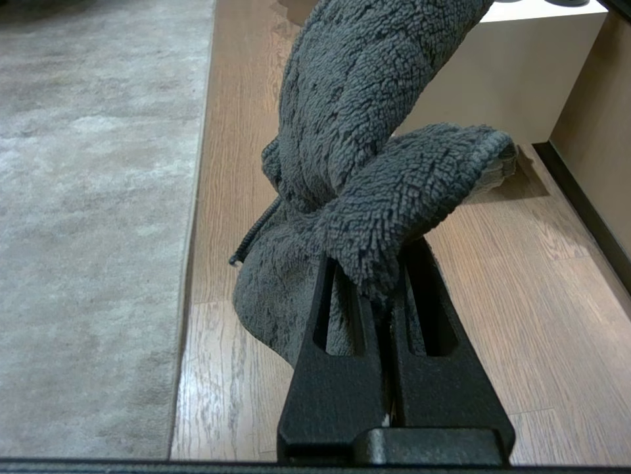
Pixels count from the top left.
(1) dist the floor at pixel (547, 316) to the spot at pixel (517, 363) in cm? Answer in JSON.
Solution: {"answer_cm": 13.0}
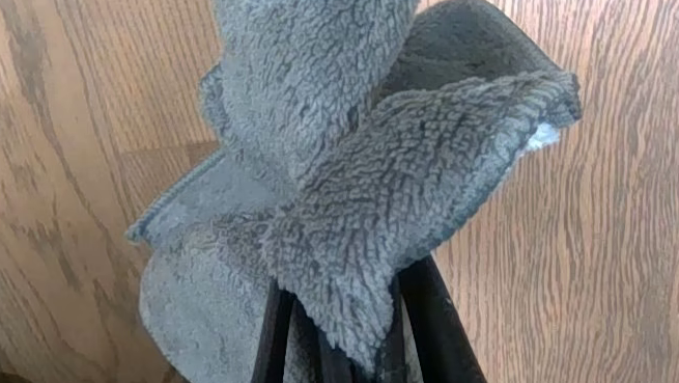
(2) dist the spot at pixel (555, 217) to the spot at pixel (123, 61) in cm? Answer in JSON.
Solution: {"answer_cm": 31.3}
